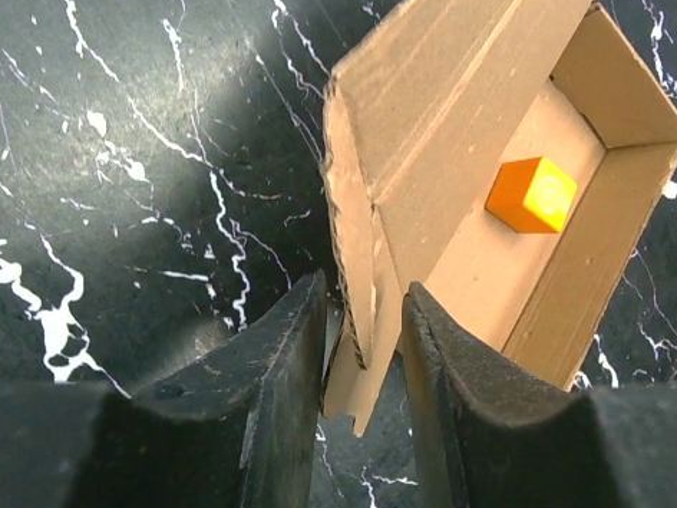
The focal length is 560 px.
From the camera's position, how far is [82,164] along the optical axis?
20.8cm

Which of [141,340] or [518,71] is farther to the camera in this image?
[141,340]

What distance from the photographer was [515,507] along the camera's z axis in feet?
0.15

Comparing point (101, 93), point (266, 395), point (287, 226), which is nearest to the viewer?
point (266, 395)

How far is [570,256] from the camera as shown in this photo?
29.8 cm

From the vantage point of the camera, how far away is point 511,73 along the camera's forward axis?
181 millimetres

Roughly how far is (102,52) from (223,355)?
16.2cm

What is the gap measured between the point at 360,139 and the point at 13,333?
0.513 ft

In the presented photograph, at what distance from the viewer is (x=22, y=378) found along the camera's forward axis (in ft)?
0.67

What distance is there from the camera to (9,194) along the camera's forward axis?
199 mm

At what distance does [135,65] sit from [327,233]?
4.06 inches

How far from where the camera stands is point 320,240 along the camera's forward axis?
0.821 ft

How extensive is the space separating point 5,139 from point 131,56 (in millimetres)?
54

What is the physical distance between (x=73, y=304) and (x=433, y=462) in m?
0.17

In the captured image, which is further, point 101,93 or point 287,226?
point 287,226

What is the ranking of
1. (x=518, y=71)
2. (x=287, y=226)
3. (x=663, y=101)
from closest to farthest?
(x=518, y=71) → (x=287, y=226) → (x=663, y=101)

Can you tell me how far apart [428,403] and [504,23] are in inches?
4.50

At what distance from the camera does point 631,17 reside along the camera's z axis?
1.109ft

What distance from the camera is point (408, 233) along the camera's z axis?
0.532 ft

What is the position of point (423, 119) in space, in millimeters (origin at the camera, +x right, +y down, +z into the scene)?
(21, -32, 133)

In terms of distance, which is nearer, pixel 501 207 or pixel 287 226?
pixel 287 226

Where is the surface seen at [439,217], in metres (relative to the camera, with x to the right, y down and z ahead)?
(0.034, -0.012, 0.185)

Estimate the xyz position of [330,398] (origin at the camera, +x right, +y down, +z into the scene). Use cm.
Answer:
(-0.2, 3.7, 14.9)
